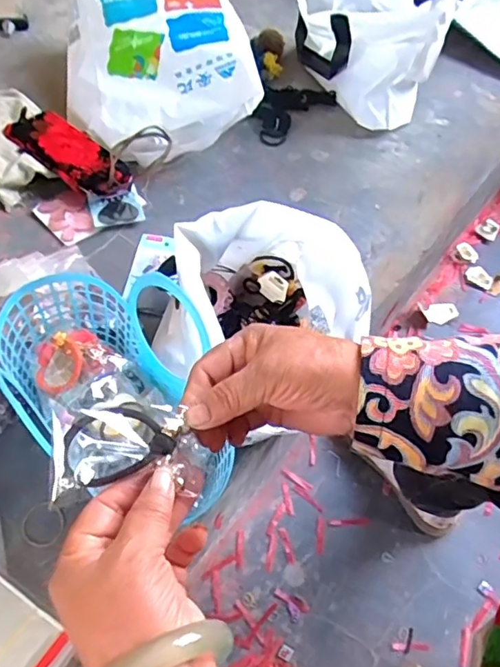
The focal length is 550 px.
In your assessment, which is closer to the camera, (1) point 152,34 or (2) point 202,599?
(2) point 202,599

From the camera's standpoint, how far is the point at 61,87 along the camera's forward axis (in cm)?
94.7

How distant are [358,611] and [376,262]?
49.0 cm

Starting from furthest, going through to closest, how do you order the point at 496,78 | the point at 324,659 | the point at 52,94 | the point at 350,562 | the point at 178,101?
the point at 496,78 > the point at 52,94 > the point at 178,101 > the point at 350,562 > the point at 324,659

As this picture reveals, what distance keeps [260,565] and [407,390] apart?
53.0cm

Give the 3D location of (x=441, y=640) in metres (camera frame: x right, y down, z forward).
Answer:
(0.252, 0.405, 0.717)

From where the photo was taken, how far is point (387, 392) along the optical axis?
12.23 inches

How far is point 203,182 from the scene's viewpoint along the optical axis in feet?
2.876

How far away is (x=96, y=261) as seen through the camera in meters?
0.767

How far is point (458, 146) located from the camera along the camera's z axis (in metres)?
0.989

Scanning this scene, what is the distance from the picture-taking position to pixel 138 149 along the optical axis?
2.843 feet

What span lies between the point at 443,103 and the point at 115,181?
2.141 ft

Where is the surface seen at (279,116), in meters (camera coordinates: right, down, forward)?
(0.053, -0.385, 0.974)

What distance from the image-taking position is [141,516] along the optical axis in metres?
0.282

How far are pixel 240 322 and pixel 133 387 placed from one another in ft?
0.501

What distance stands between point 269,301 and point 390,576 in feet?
1.380

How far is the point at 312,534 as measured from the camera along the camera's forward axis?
2.549ft

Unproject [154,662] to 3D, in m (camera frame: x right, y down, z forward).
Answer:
(-0.041, 0.142, 0.237)

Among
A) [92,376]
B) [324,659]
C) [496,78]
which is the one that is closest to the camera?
[92,376]

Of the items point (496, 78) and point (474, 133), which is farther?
point (496, 78)

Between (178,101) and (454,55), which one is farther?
(454,55)

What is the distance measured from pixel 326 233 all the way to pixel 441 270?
0.526 meters

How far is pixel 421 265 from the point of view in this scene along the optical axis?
843 mm
